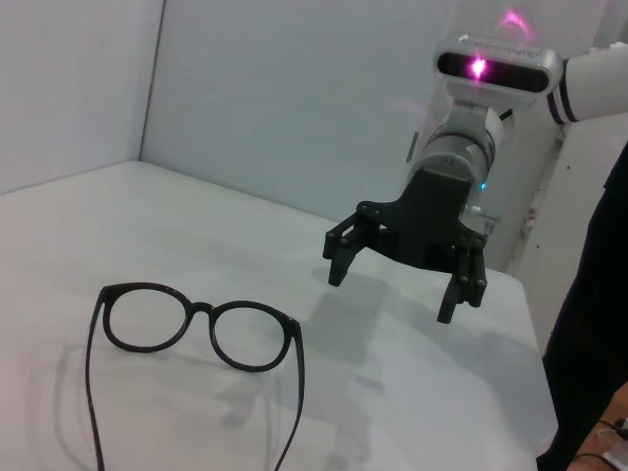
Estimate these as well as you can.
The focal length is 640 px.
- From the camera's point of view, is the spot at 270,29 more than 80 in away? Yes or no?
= no
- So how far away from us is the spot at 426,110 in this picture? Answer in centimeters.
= 88.3
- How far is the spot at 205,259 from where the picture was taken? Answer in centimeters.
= 68.2
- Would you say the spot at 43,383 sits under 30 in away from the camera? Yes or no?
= yes
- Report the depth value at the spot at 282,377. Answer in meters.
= 0.496
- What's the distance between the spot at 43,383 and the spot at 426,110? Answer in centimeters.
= 63.0
